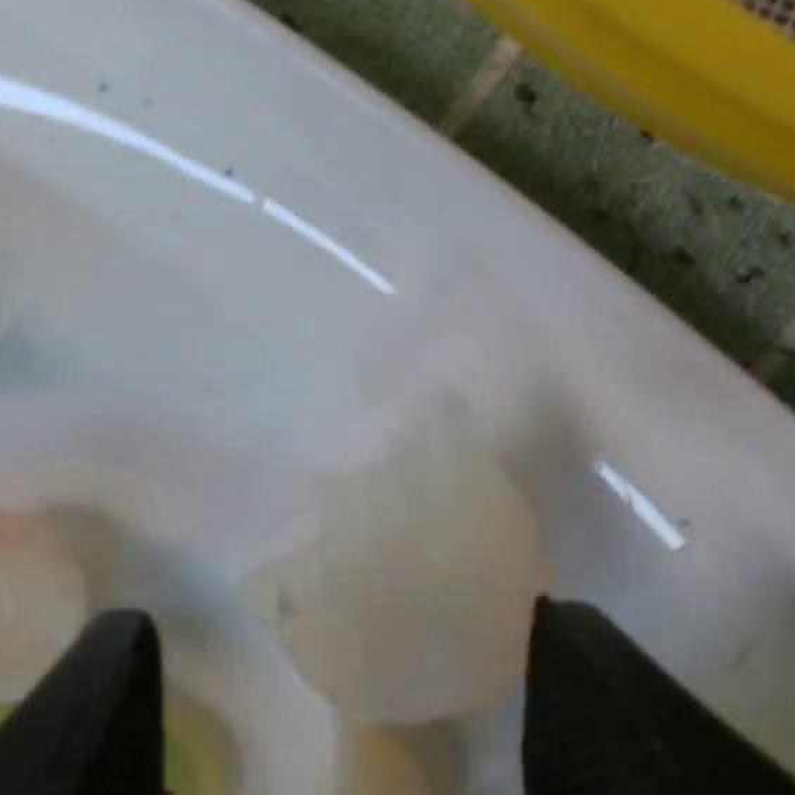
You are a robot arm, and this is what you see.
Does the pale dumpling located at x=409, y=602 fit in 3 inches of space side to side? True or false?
true

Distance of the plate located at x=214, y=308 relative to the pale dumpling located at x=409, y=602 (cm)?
4.5 centimeters

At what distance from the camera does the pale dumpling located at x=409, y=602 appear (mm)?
162 millimeters

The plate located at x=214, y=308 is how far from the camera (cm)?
16.0 centimeters

